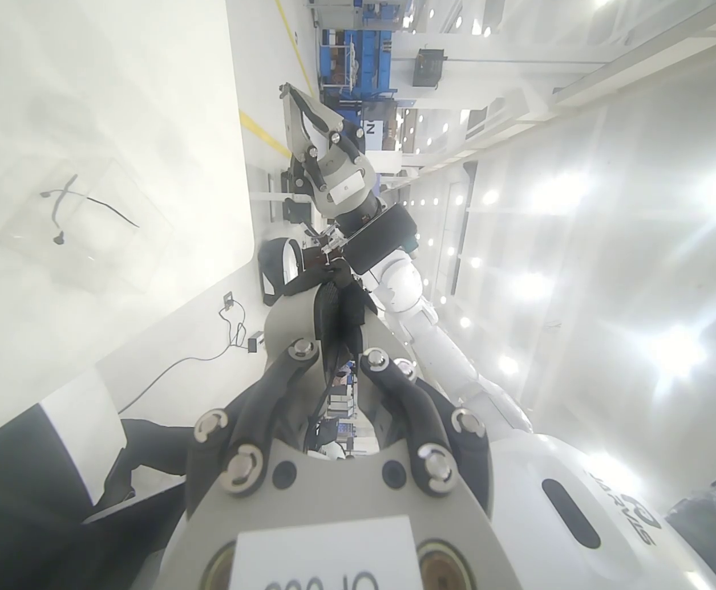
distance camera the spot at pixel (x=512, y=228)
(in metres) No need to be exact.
The spot at pixel (x=512, y=228) sits about 5.11 metres away.
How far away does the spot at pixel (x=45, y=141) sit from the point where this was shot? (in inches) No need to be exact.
It's roughly 8 inches from the lens.
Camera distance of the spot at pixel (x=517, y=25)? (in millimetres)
Approximately 4256 millimetres.
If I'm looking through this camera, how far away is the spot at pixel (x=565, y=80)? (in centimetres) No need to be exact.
That's 424 centimetres.
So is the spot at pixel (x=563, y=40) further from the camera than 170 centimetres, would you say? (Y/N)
Y
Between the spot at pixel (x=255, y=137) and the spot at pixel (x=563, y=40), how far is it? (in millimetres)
I get 5262 millimetres.
